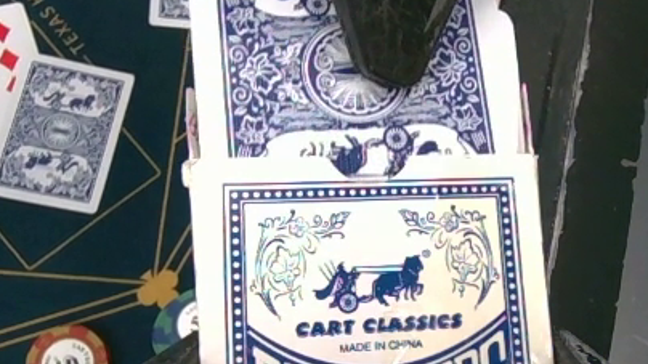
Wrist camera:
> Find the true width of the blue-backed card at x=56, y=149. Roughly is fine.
about 6 cm
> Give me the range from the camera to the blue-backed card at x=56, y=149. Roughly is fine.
about 39 cm
